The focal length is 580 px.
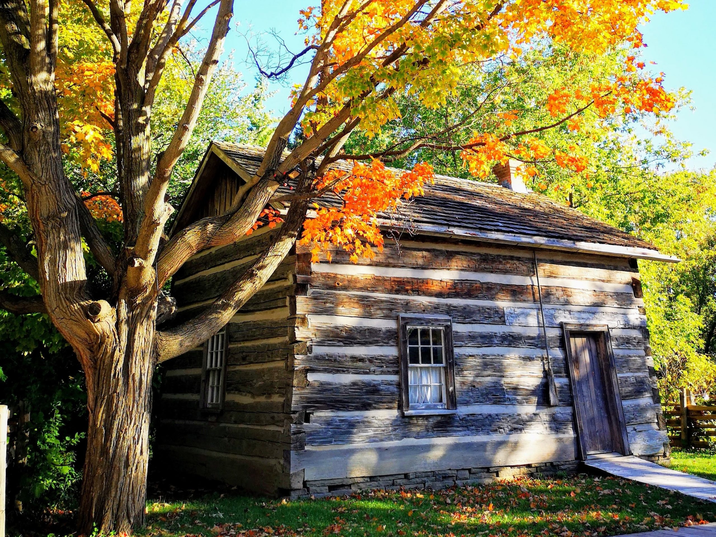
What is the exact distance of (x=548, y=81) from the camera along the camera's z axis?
21812 mm

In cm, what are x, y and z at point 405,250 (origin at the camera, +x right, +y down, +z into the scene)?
(83, -31, 1016)

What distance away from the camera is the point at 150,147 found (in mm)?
7617

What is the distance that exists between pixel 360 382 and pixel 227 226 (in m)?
3.51

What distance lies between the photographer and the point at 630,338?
12180mm

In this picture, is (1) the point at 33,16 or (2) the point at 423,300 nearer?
(1) the point at 33,16

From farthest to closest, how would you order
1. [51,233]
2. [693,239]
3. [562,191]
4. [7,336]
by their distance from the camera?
[693,239] → [562,191] → [7,336] → [51,233]

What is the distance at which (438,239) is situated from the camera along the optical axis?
34.4 ft

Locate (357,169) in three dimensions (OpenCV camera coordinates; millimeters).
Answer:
(-2, -1371, 7992)

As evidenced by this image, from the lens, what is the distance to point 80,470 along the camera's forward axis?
902 cm

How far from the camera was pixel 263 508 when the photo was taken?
25.4 ft

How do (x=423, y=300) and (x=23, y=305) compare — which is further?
(x=423, y=300)

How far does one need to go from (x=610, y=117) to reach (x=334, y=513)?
65.9ft

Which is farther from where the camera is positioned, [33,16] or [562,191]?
[562,191]

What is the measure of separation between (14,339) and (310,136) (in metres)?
5.59

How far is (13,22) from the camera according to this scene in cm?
684

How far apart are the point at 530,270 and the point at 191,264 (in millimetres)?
7111

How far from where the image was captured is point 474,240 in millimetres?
10516

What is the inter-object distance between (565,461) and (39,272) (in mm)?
9318

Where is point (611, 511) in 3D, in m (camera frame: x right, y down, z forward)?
(3.44, 3.29, 7.82)

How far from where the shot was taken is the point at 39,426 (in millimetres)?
7469

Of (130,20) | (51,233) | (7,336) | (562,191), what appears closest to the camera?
(51,233)

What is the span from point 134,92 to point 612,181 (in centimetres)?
1890
